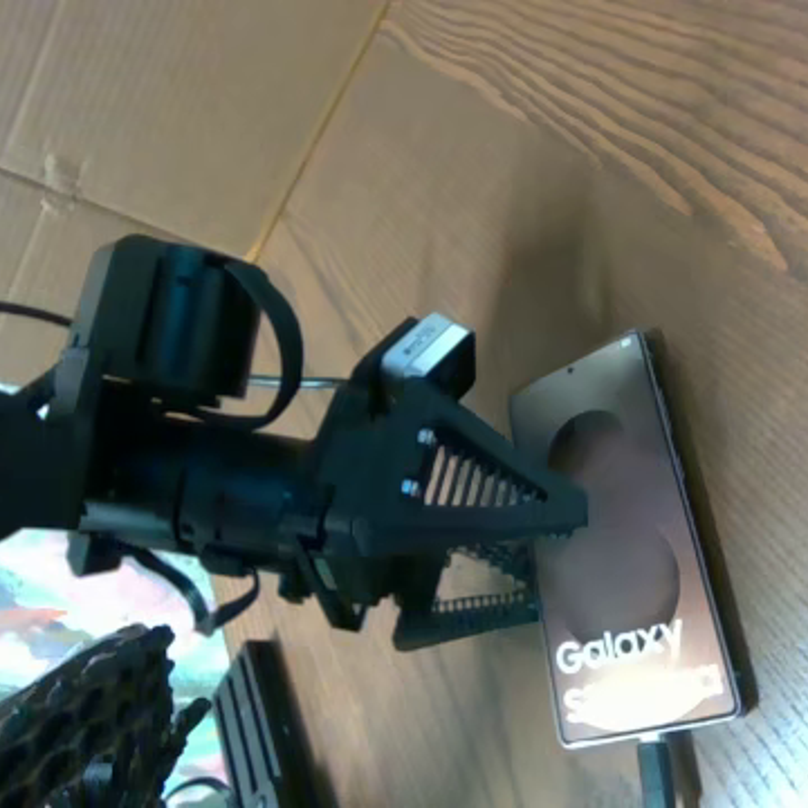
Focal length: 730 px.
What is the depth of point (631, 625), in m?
0.29
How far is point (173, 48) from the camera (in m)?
0.62
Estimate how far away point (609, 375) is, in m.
0.33
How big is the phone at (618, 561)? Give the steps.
True size ≈ 15.9 cm
Edge pixels: (579, 362), (653, 732)
Apparent size = √((653 - 579)² + (732 - 362)²) = 377 px
